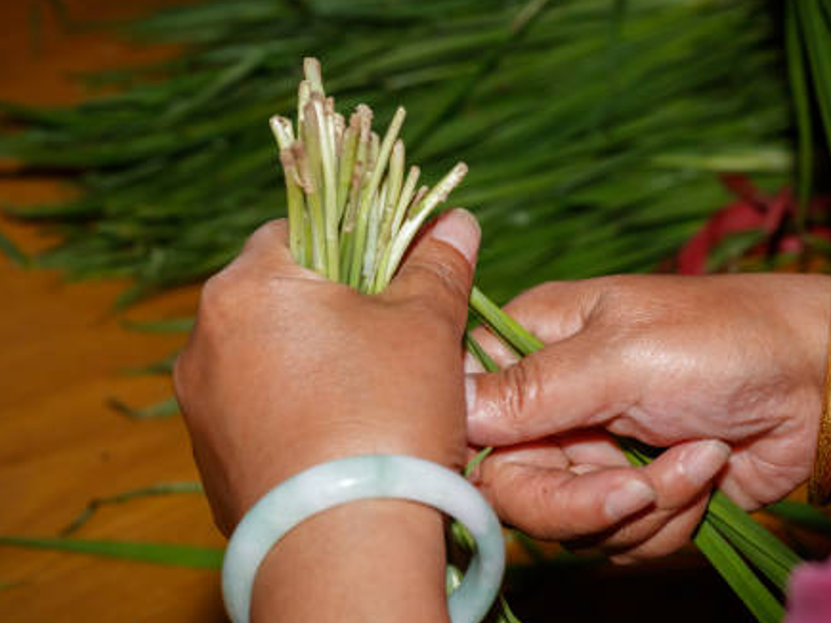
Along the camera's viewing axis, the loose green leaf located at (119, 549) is 46.6 cm out.
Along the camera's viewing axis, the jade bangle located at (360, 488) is 31.0 cm out.
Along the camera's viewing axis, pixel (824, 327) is 39.7 cm out.
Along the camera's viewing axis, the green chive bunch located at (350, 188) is 39.2 cm out.
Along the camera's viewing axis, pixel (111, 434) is 52.6 cm out.
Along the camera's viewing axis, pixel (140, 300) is 57.2 cm out.
